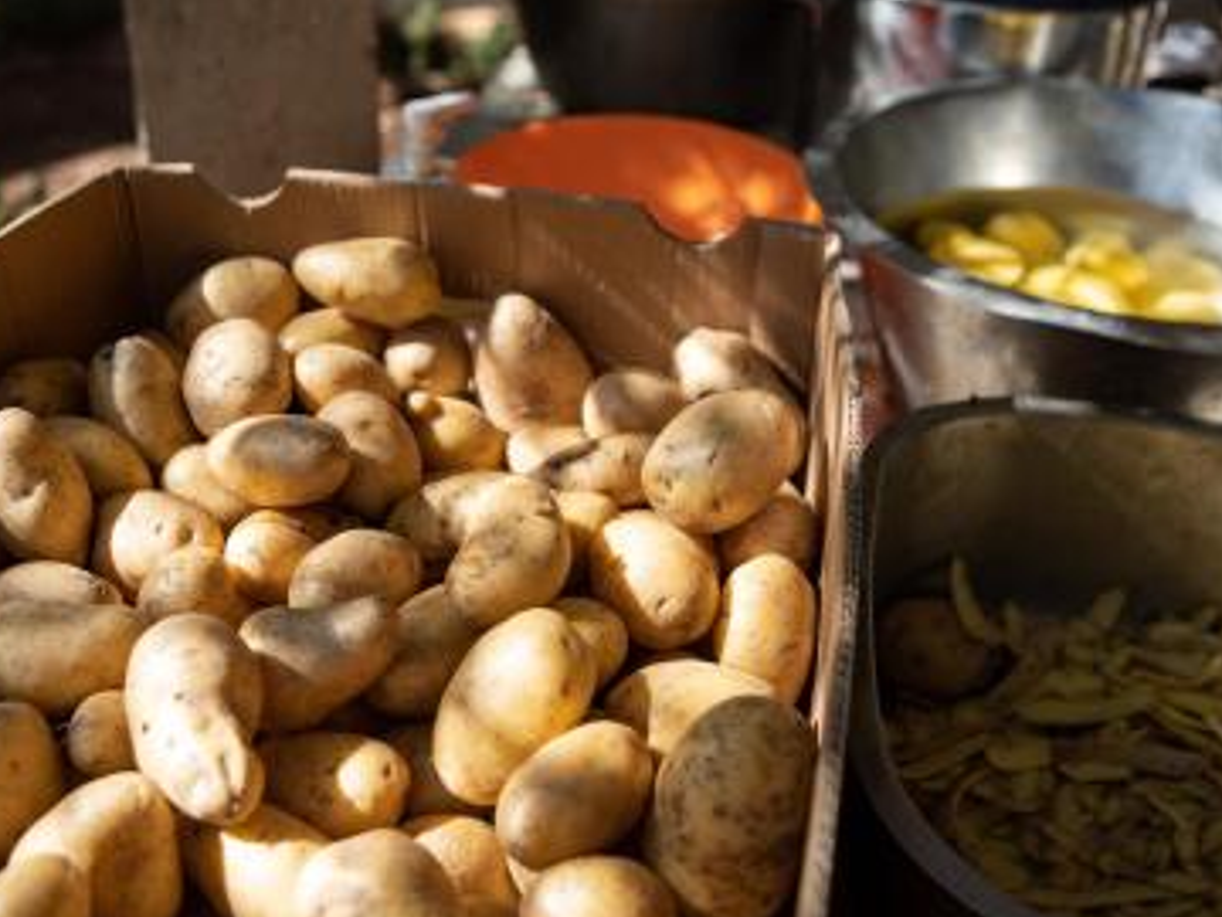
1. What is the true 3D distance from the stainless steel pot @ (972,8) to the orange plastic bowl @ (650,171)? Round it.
24 cm
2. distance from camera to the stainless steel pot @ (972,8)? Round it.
125 cm
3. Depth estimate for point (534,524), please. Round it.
88 cm
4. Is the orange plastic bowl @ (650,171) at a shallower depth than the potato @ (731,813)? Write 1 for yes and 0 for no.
0
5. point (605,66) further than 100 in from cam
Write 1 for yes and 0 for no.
0
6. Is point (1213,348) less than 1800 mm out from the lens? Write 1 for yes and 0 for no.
1
